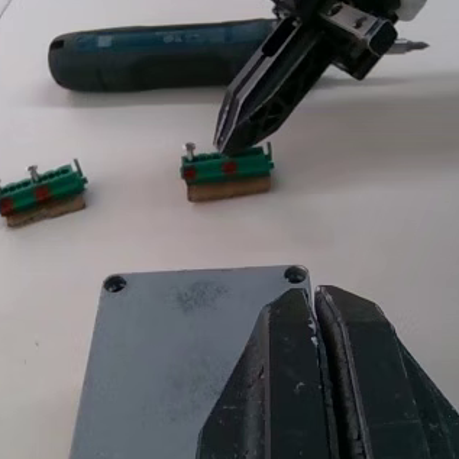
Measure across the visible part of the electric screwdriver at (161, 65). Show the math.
Real size ≈ 3.7 cm
Edges: (159, 26), (163, 88)
Apparent size = √((163 − 159)² + (88 − 26)²) = 62 px
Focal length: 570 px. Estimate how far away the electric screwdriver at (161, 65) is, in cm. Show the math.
Distance from the camera = focal length × real size ÷ apparent size = 570 × 3.7 ÷ 62 = 34.0 cm
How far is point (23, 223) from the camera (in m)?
0.301
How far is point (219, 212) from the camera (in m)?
0.301
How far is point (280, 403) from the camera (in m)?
0.064
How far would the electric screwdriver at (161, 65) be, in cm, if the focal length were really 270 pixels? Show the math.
Distance from the camera = focal length × real size ÷ apparent size = 270 × 3.7 ÷ 62 = 16.1 cm
